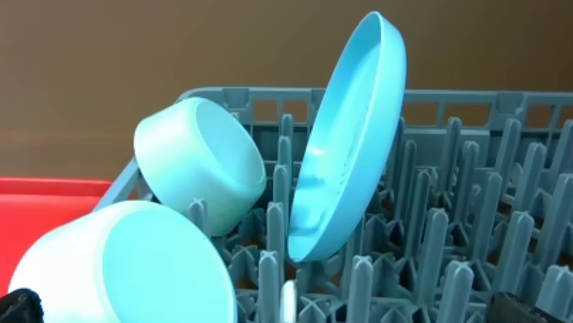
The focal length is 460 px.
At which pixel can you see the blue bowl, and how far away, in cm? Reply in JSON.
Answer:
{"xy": [132, 302], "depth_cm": 20.7}

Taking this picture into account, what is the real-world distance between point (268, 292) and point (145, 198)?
0.134 meters

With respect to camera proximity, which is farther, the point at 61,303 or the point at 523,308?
the point at 61,303

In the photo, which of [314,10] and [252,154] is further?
[314,10]

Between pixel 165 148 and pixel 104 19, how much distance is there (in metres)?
0.322

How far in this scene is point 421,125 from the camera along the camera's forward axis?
50.4cm

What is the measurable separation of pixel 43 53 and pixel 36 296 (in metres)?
0.595

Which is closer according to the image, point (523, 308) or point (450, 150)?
point (523, 308)

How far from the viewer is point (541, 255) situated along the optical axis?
37.7 cm

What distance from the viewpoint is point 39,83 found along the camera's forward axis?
610 mm

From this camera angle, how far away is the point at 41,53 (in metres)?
0.592

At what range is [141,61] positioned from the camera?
593mm

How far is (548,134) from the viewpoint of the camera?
49.3 cm

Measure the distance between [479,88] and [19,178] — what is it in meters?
0.561

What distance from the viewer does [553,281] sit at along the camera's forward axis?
25.4 centimetres

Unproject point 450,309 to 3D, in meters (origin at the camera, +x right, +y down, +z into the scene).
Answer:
(0.092, 0.084, 0.269)

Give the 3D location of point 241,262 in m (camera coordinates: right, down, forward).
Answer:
(-0.035, 0.077, 0.355)

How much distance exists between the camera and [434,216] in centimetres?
30.4
